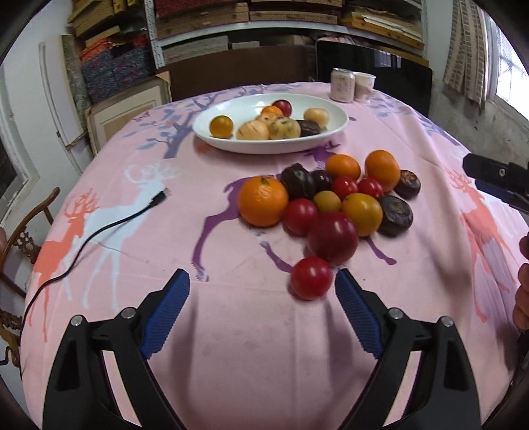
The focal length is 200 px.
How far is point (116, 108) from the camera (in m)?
0.886
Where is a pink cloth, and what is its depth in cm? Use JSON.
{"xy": [252, 357], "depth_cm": 11.1}
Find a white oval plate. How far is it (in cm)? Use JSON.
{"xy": [243, 109], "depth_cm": 37.2}
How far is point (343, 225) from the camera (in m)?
0.138
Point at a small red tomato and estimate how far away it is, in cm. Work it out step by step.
Position in the image: (311, 277)
Opposite edges: (291, 285), (332, 270)
Apparent size = √((332 − 291)² + (285 − 270)²) = 44 px
True size ≈ 2.9 cm
Distance = focal length × true size ÷ apparent size = 200 × 2.9 ÷ 44 = 13.2 cm
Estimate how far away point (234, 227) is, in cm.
18.8
